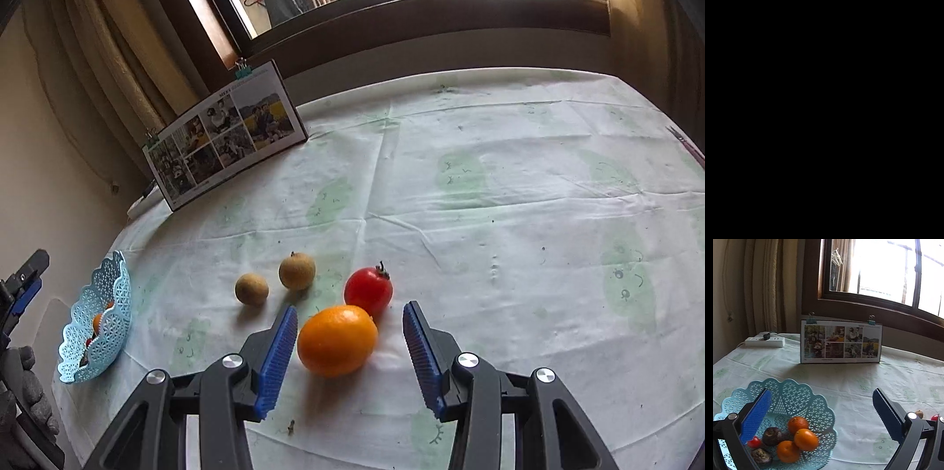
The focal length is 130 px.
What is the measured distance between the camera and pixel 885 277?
77.9 centimetres

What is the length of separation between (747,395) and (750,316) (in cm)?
71.0

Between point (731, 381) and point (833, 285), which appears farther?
point (833, 285)

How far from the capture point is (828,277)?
2.633ft

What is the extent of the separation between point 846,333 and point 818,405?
26.6 cm

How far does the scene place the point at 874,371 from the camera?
403 millimetres

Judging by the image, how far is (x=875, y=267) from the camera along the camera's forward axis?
30.17 inches

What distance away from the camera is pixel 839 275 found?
87.0 centimetres

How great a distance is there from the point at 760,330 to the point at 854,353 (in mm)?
681

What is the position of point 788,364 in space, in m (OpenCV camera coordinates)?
(-0.130, 0.032, 0.402)

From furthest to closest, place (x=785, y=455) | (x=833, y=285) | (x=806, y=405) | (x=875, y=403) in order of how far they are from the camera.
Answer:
(x=833, y=285)
(x=806, y=405)
(x=785, y=455)
(x=875, y=403)

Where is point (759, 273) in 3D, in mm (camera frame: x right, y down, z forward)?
(-426, -514, 594)

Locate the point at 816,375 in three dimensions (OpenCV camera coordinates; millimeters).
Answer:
(-36, 62, 365)

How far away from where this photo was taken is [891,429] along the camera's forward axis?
6.9 cm

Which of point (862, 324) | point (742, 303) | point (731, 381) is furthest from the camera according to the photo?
point (742, 303)

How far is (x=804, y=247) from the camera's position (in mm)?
618

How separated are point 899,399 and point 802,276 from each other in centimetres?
85.9

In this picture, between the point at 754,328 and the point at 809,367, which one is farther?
the point at 754,328

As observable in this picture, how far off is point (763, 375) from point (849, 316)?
650mm

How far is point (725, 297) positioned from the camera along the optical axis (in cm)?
52.4

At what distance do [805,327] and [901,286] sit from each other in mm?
871

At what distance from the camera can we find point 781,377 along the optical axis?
343 mm

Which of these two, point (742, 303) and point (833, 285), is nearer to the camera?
point (742, 303)
